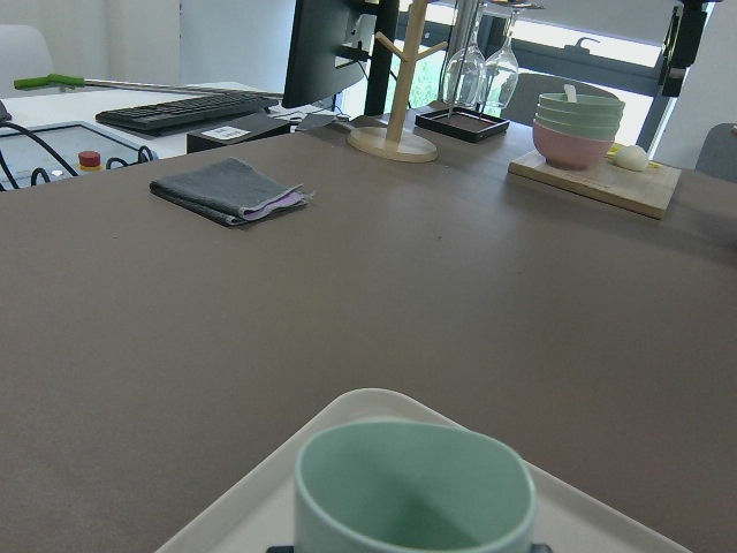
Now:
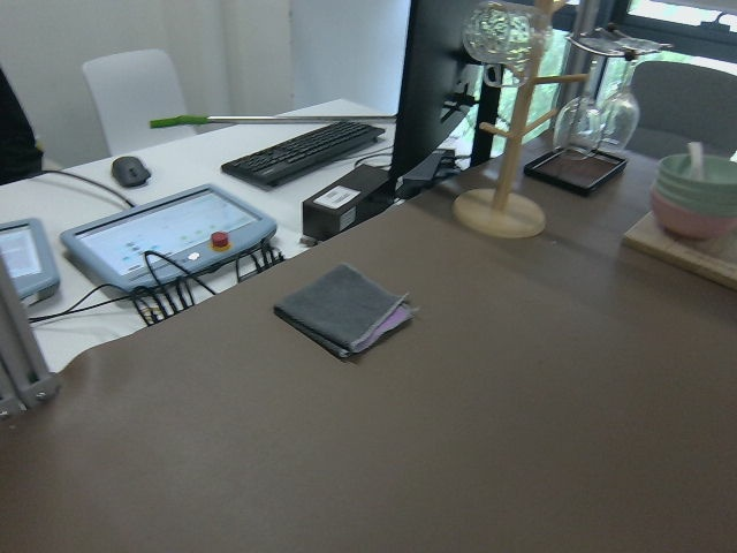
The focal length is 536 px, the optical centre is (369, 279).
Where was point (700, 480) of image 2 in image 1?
[599, 317]
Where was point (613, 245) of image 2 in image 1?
[501, 173]
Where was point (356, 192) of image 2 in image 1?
[246, 131]
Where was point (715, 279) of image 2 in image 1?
[594, 195]
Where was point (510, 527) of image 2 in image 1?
[416, 347]
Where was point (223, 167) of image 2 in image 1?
[99, 116]
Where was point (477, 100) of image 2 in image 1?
[370, 56]
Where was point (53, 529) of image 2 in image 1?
out of view
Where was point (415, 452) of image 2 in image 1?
[311, 293]
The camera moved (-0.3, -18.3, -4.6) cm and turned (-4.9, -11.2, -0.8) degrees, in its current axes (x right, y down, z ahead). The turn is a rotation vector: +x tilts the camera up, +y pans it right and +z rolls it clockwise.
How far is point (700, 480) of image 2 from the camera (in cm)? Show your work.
Match in image 1: (599, 317)
Lens distortion: small
Without the rotation = (599, 317) rotated by (4.9, 11.2, 0.8) degrees = (735, 277)
Parallax in y = 277 − 480 = -203 px
Pixels from centre = 277 − 279 = -2 px
Depth = (focal length × move down − pixels from centre × move ahead) ÷ parallax = (536 × (-18.3) − (-2) × (-4.6)) ÷ (-203) = (-9808.8 − 9.2) ÷ (-203) = -9818 ÷ (-203) = 48.4 cm
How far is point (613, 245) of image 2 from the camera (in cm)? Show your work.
Match in image 1: (501, 173)
Lens distortion: small
Without the rotation = (501, 173) rotated by (4.9, 11.2, 0.8) degrees = (626, 117)
Parallax in y = 117 − 245 = -128 px
Pixels from centre = 117 − 279 = -162 px
Depth = (focal length × move down − pixels from centre × move ahead) ÷ parallax = (536 × (-18.3) − (-162) × (-4.6)) ÷ (-128) = (-9808.8 − 745.2) ÷ (-128) = -10554 ÷ (-128) = 82.5 cm
